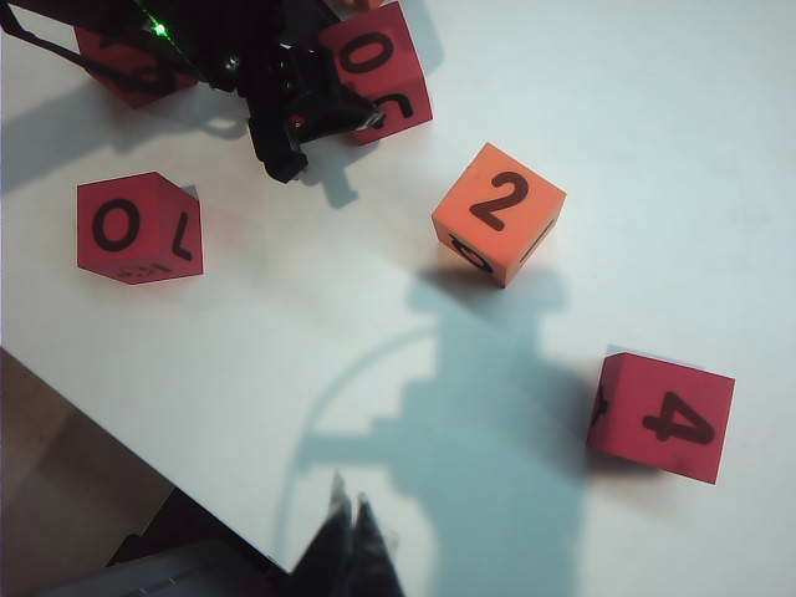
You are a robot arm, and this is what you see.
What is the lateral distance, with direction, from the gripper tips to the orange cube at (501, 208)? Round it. 2 inches to the right
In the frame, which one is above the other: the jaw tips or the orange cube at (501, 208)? the orange cube at (501, 208)
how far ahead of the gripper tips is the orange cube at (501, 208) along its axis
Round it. roughly 8 inches
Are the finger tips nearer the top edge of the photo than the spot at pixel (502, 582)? yes
